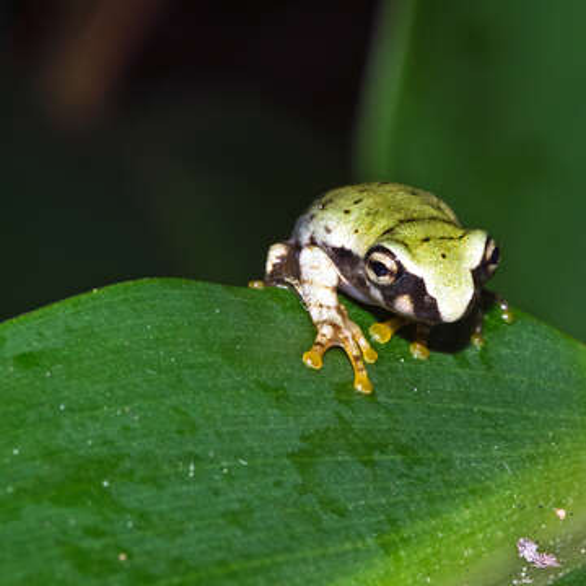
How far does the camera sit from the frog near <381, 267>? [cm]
12.3
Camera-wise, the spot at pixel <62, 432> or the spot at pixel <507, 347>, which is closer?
spot at pixel <62, 432>
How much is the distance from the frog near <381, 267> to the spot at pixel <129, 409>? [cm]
3.2
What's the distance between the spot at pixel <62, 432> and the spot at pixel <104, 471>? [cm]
0.4
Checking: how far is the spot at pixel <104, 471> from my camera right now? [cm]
9.4
